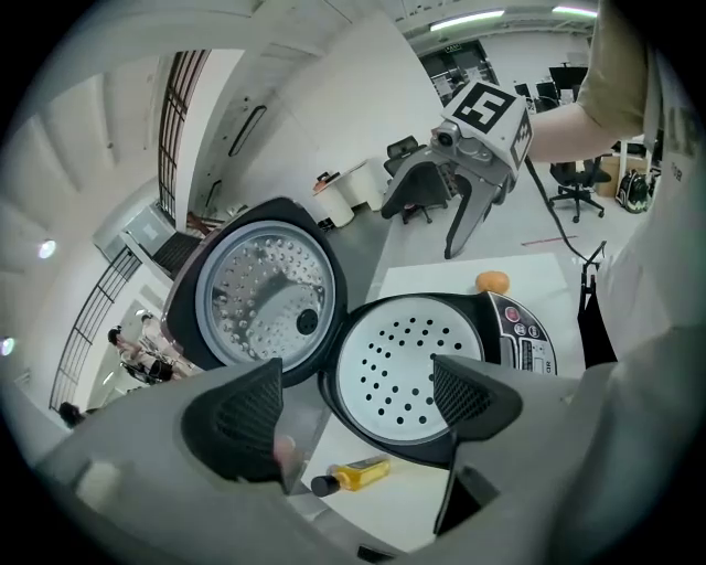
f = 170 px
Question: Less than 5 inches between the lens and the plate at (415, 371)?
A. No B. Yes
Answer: A

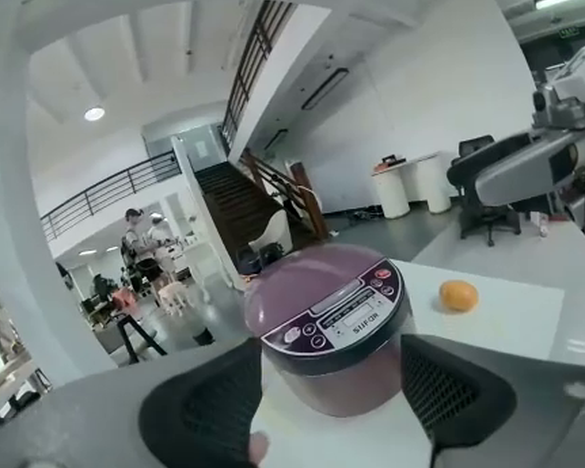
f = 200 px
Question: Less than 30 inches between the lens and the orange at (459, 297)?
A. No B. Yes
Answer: B

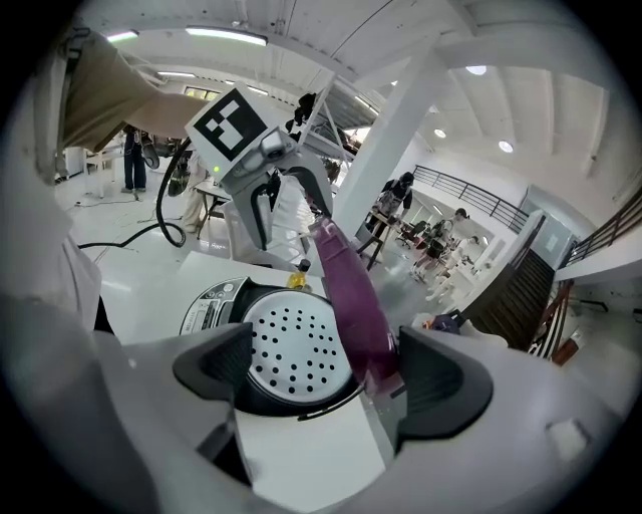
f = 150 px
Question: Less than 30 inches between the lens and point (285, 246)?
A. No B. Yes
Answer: A

